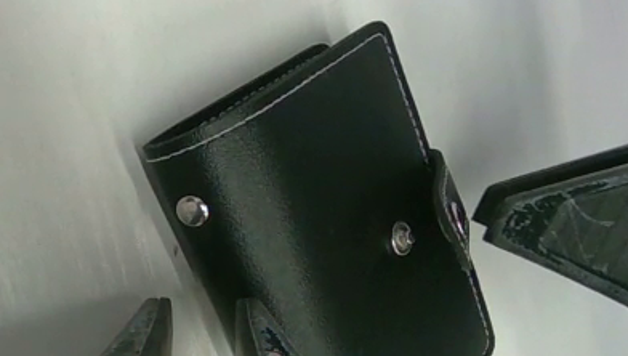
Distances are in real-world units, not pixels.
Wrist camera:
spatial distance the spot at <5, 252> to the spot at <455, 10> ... 0.175 m
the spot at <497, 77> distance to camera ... 0.261 m
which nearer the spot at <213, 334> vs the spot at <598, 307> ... The spot at <213, 334>
